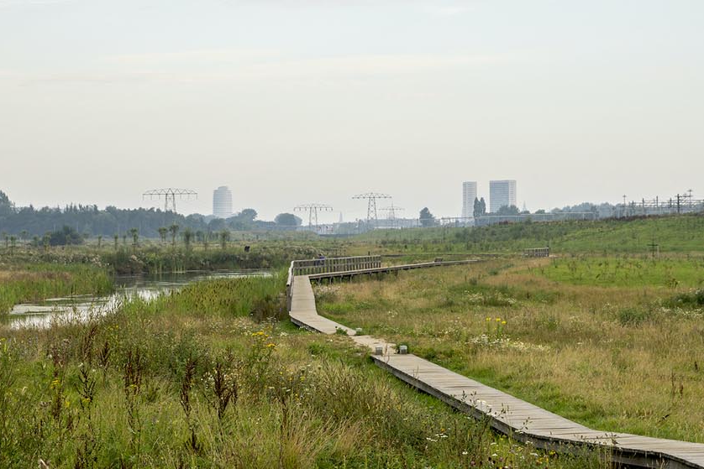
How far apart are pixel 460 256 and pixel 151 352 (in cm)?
4766

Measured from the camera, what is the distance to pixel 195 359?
11.3 meters

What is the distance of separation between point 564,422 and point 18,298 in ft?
81.2

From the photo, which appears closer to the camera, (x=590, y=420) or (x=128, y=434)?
(x=128, y=434)

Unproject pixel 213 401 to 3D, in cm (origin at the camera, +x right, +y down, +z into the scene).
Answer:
(-133, 162, 893)

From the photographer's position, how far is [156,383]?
1032cm

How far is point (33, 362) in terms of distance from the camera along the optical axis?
11.0m

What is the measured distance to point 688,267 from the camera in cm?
3853

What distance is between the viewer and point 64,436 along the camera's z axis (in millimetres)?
7054

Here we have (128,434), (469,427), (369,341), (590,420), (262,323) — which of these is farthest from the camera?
(262,323)

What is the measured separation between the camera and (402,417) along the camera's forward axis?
375 inches

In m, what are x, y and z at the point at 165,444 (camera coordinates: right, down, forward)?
(-1.48, 1.67, 7.34)

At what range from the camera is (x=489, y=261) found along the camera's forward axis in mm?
51856

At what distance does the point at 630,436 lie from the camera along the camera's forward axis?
31.2 ft

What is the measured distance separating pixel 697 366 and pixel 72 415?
10832 millimetres

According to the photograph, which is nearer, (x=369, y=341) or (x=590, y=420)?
(x=590, y=420)

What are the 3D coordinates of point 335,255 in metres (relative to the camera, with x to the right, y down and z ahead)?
(-1.28, 1.70, 73.49)

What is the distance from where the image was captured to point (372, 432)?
8.86m

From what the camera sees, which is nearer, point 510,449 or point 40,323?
point 510,449

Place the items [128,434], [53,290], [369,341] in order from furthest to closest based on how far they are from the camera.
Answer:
[53,290], [369,341], [128,434]

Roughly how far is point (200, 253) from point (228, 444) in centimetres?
5927

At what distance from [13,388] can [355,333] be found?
11.6 m

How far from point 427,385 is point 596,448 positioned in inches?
169
